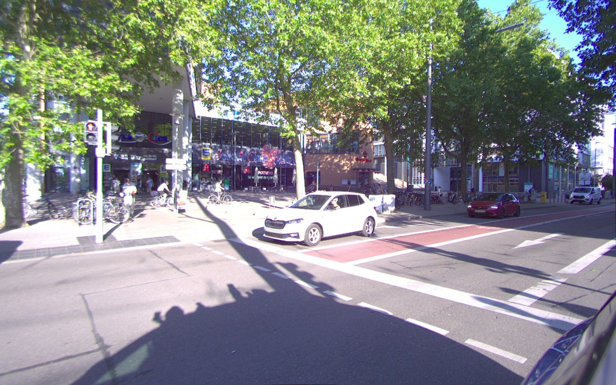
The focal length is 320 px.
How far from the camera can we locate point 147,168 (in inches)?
1337

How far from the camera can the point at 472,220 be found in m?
15.2

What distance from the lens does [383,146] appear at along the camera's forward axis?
2394 cm

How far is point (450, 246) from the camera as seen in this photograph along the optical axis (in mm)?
8366

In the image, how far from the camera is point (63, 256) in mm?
7336

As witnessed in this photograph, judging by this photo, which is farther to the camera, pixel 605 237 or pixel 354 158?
pixel 354 158

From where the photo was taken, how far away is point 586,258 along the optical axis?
676cm

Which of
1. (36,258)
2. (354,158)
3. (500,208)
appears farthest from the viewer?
(354,158)

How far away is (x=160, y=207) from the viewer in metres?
20.5

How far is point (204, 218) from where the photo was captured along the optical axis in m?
14.2

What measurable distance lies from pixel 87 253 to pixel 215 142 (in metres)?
37.1

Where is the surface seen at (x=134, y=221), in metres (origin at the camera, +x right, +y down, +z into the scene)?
(-6.69, 1.25, 12.60)

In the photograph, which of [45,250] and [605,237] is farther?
[605,237]

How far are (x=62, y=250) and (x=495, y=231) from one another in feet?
43.1

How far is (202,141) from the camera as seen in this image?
42209 millimetres

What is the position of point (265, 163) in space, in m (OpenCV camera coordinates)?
(-5.76, -3.72, 47.79)

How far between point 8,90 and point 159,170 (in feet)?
79.0

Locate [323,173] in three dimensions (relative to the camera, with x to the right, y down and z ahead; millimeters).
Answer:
(3075, -2428, 50951)

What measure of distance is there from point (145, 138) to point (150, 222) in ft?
84.8

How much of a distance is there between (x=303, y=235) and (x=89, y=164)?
35.1m

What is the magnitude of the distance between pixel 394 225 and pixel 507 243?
4.95 metres

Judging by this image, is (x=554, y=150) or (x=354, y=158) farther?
(x=354, y=158)

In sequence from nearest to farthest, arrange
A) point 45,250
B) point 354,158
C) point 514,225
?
point 45,250
point 514,225
point 354,158
